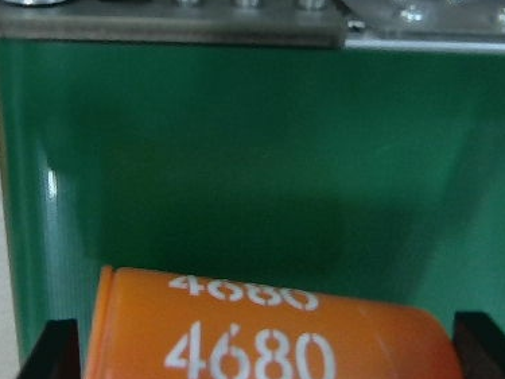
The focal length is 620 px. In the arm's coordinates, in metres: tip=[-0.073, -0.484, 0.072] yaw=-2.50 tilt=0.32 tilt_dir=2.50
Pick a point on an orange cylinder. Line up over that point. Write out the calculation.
Orange cylinder: at (270, 362)
Spot straight below the gripper: (253, 298)
Offset right in the image ≈ -0.003 m
Offset up in the image ≈ 0.018 m (measured in the arm's xy plane; from this camera angle, the point appears below the landing spot)
Image right, in the arm's axes = (cos(yaw), sin(yaw)) = (cos(-2.50), sin(-2.50)) = (-0.801, -0.598)
Image up, in the arm's axes = (-sin(yaw), cos(yaw)) = (0.598, -0.801)
Move = offset right × image right + offset up × image up = -0.003 × (-0.801, -0.598) + 0.018 × (0.598, -0.801) = (0.013, -0.013) m
Target = tip + move = (-0.073, -0.484) + (0.013, -0.013) = (-0.060, -0.497) m
Distance to move = √(0.013² + (-0.013)²) = 0.018 m
Lined up before the move (within 0.02 m)? 0.018 < 0.02, so yes
